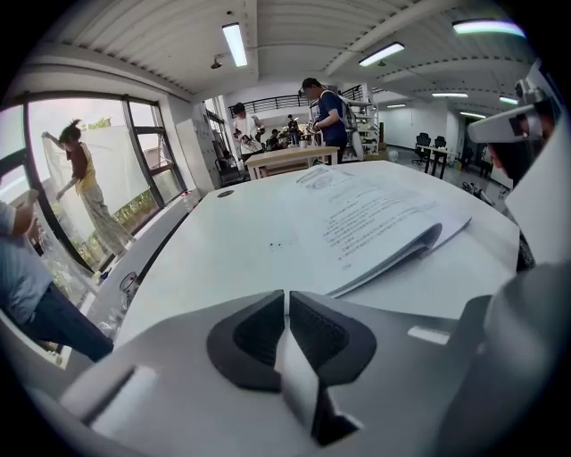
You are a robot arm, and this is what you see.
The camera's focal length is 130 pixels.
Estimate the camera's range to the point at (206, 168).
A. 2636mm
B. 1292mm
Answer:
A. 2636mm
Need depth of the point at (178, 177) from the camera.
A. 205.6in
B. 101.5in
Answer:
B. 101.5in
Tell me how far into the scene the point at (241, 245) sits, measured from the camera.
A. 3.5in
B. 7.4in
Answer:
B. 7.4in
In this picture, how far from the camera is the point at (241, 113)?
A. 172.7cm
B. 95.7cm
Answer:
A. 172.7cm
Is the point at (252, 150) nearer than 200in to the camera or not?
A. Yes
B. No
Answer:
A. Yes
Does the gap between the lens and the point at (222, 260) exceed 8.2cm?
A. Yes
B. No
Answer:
A. Yes
